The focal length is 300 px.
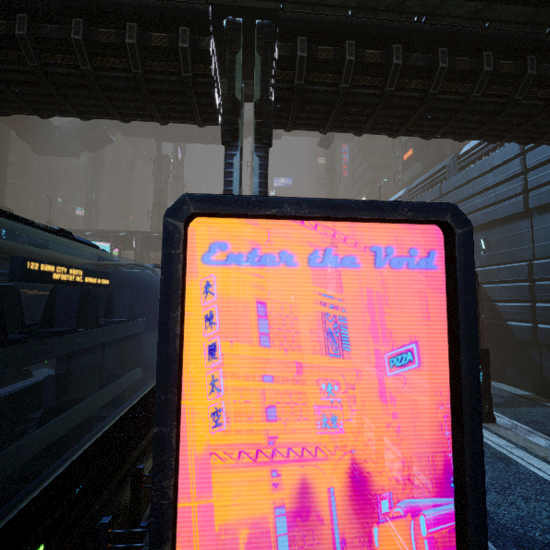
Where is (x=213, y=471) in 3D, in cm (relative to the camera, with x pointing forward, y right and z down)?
(706, -146, 469)

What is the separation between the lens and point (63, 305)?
175 inches

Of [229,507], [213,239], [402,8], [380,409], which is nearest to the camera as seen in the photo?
[229,507]

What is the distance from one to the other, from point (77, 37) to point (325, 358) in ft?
65.2

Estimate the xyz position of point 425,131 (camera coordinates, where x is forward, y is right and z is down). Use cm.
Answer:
(1074, 546, -520)

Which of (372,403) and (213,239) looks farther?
(213,239)

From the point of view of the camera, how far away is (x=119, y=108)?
945 cm

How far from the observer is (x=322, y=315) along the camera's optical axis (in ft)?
171

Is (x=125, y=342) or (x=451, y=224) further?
(x=125, y=342)

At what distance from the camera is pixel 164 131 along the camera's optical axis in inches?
1699

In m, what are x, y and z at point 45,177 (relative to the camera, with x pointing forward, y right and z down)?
(74.70, -58.46, -24.71)

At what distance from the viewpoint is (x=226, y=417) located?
750 centimetres

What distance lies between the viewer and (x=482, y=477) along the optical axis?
2204mm

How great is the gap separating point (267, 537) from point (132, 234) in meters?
38.5

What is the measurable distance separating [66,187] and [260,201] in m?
94.0

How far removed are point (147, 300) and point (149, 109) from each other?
636 centimetres

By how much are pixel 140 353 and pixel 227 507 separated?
13.0ft

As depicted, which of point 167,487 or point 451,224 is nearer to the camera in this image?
point 167,487

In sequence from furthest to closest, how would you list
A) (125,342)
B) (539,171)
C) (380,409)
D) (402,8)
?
(539,171), (380,409), (402,8), (125,342)

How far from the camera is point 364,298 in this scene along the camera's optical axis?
28.0 m

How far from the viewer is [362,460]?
18.0 ft

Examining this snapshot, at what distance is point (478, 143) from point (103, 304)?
2085 cm

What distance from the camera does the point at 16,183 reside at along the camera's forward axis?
243 feet
